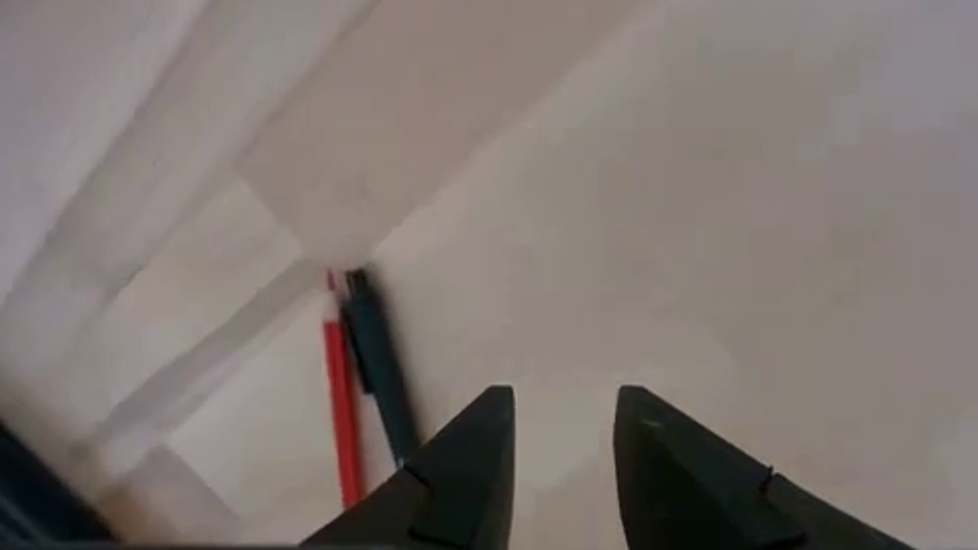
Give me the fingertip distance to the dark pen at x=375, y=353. Roughly 0.111 m.
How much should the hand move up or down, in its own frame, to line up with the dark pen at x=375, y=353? Down by 0.029 m.
